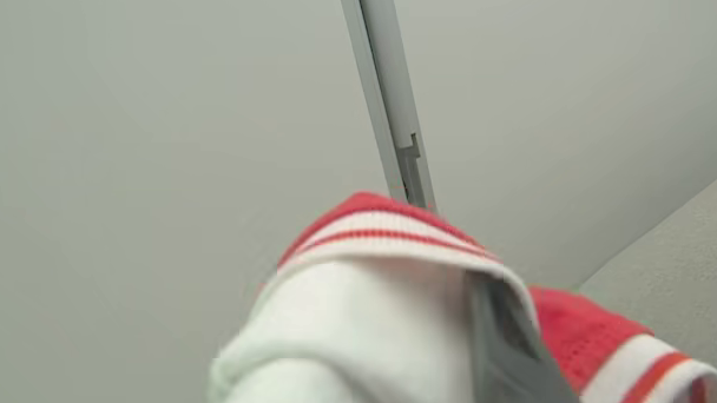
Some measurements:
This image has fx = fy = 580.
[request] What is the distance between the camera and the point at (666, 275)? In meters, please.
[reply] ~0.542 m
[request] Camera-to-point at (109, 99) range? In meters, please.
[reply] ~0.572 m
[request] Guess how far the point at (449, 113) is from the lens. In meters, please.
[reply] ~0.817 m
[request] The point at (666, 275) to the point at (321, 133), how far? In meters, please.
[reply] ~0.416 m
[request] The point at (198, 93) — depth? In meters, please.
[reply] ~0.618 m
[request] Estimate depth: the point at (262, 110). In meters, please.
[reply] ~0.658 m
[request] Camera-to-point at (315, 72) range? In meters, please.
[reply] ~0.692 m
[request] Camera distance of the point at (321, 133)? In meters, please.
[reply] ~0.705 m
